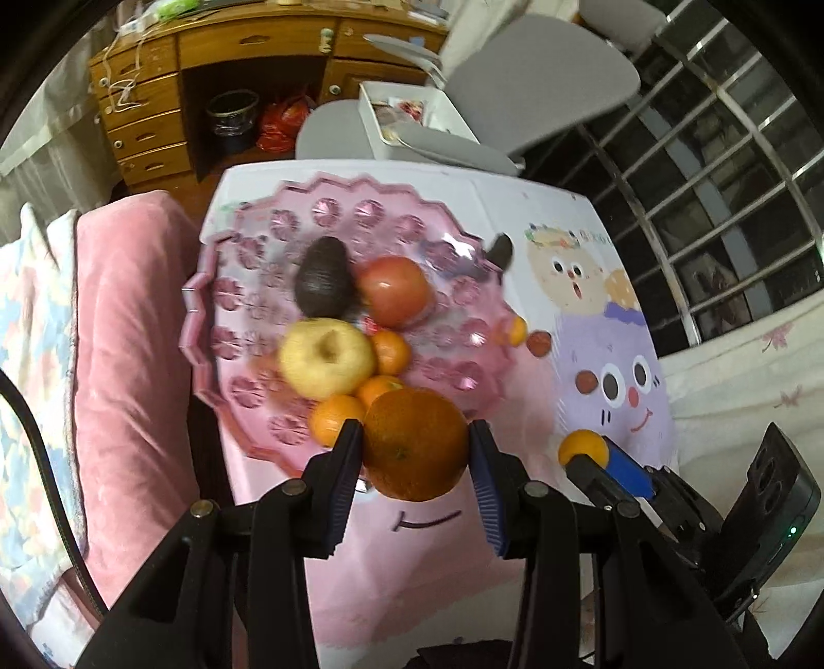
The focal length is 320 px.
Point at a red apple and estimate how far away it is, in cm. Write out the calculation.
Position in the image: (396, 291)
Edge pixels: (379, 257), (411, 322)
Apparent size = √((411 − 379)² + (322 − 257)²) = 72 px
True size ≈ 6.3 cm
Depth = focal length × true size / apparent size = 320 × 6.3 / 72 = 28.0 cm
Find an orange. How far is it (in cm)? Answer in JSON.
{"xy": [330, 414], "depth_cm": 20.7}
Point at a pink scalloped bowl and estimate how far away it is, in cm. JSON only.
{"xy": [238, 298], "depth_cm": 24.0}
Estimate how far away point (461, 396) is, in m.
0.27
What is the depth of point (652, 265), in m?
0.54
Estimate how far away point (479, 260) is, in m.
0.30
